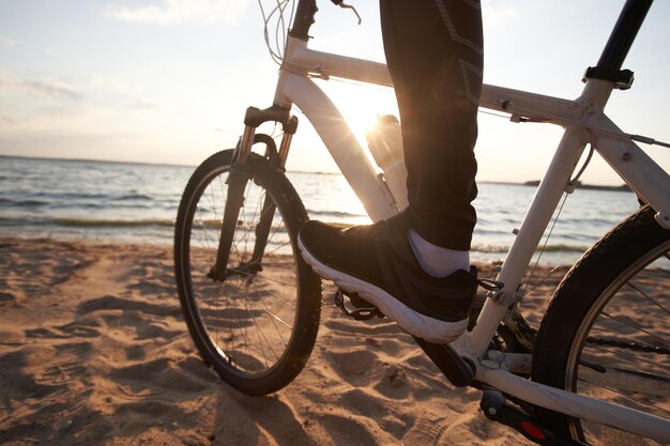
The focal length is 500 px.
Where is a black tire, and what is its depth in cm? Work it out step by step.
Location: (245, 297)
Edges: (224, 152), (267, 391)
Span in pixels = √((267 − 224)² + (391 − 152)²) = 243 px
Physical span ≈ 67.6 cm
Distance from the camera = focal length × physical span / span in pixels = 500 × 67.6 / 243 = 139.1 cm
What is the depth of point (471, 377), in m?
0.83
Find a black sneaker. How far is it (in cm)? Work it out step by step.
Location: (390, 276)
Edges: (304, 227), (467, 319)
Span in pixels = √((467 − 304)² + (319 − 227)²) = 187 px
Physical span ≈ 28.8 cm
Distance from the camera = focal length × physical span / span in pixels = 500 × 28.8 / 187 = 77.0 cm
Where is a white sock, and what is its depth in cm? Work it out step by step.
Location: (438, 257)
Edges: (410, 244), (468, 270)
Span in pixels = √((468 − 410)² + (270 − 244)²) = 64 px
Physical span ≈ 9.3 cm
Distance from the camera = focal length × physical span / span in pixels = 500 × 9.3 / 64 = 72.7 cm
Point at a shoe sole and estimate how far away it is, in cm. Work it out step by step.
Location: (390, 304)
Edges: (298, 246), (456, 338)
Span in pixels = √((456 − 298)² + (338 − 246)²) = 183 px
Physical span ≈ 27.7 cm
Distance from the camera = focal length × physical span / span in pixels = 500 × 27.7 / 183 = 75.7 cm
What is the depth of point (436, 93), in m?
0.69
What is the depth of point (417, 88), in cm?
70.2
